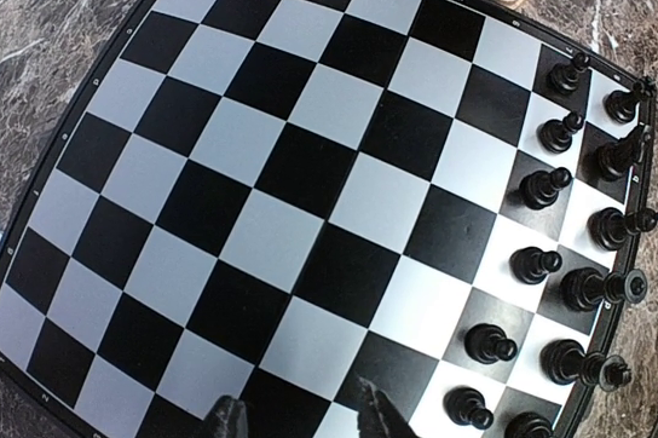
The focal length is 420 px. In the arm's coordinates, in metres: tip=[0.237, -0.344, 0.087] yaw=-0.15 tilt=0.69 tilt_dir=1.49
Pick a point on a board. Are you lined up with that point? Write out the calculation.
Board: at (270, 214)
Where the gripper would land if lowered vertically: (312, 373)
Gap right in the image ≈ -0.015 m
Gap up in the image ≈ 0.062 m
Image right, in the arm's axes = (cos(yaw), sin(yaw)) = (cos(-0.15), sin(-0.15)) = (0.989, -0.149)
Image up, in the arm's axes = (-sin(yaw), cos(yaw)) = (0.149, 0.989)
Move = gap right · image right + gap up · image up = -0.015 · (0.989, -0.149) + 0.062 · (0.149, 0.989) = (-0.006, 0.064) m
New position = tip + move = (0.237, -0.344) + (-0.006, 0.064) = (0.231, -0.280) m
Distance to move = √((-0.006)² + 0.064²) = 0.064 m
Lined up (within 0.02 m)? 0.064 ≥ 0.02, so no
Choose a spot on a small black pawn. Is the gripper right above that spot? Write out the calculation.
Small black pawn: at (534, 265)
Where the gripper would land if lowered vertically: (312, 373)
Gap right in the image ≈ 0.088 m
Gap up in the image ≈ 0.036 m
Image right, in the arm's axes = (cos(yaw), sin(yaw)) = (cos(-0.15), sin(-0.15)) = (0.989, -0.149)
Image up, in the arm's axes = (-sin(yaw), cos(yaw)) = (0.149, 0.989)
Move = gap right · image right + gap up · image up = 0.088 · (0.989, -0.149) + 0.036 · (0.149, 0.989) = (0.092, 0.022) m
New position = tip + move = (0.237, -0.344) + (0.092, 0.022) = (0.329, -0.322) m
Distance to move = √(0.092² + 0.022²) = 0.095 m
Lined up (within 0.02 m)? 0.095 ≥ 0.02, so no
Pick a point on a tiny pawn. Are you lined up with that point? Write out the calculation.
Tiny pawn: at (565, 74)
Where the gripper would land if lowered vertically: (312, 373)
Gap right in the image ≈ 0.123 m
Gap up in the image ≈ 0.120 m
Image right, in the arm's axes = (cos(yaw), sin(yaw)) = (cos(-0.15), sin(-0.15)) = (0.989, -0.149)
Image up, in the arm's axes = (-sin(yaw), cos(yaw)) = (0.149, 0.989)
Move = gap right · image right + gap up · image up = 0.123 · (0.989, -0.149) + 0.120 · (0.149, 0.989) = (0.140, 0.100) m
New position = tip + move = (0.237, -0.344) + (0.140, 0.100) = (0.377, -0.244) m
Distance to move = √(0.140² + 0.100²) = 0.172 m
Lined up (within 0.02 m)? 0.172 ≥ 0.02, so no
